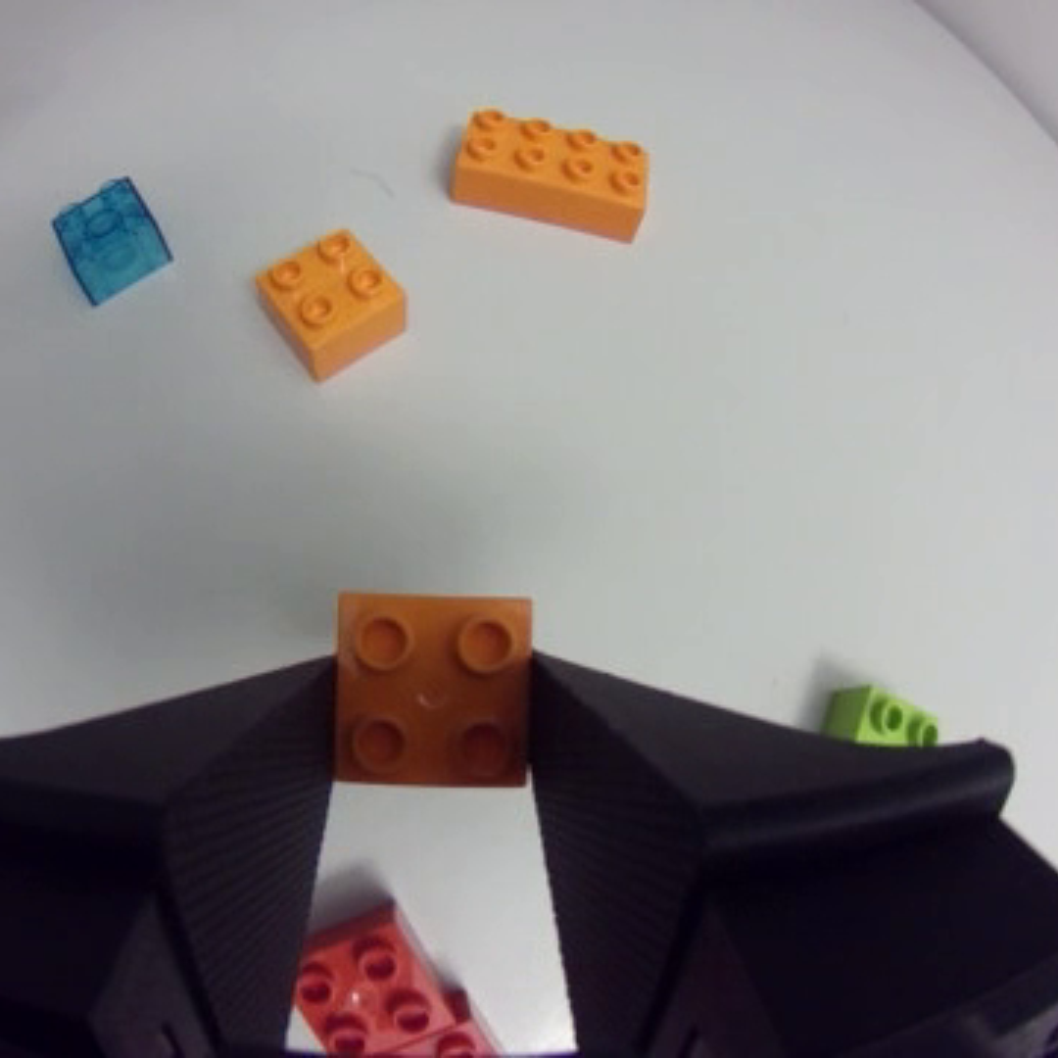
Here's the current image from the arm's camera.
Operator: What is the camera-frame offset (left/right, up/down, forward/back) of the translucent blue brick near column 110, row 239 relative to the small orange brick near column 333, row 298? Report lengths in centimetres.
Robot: 7.6 centimetres left / 2.8 centimetres up / 1.0 centimetres forward.
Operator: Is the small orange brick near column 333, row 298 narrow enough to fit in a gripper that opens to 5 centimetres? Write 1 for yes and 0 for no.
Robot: 1
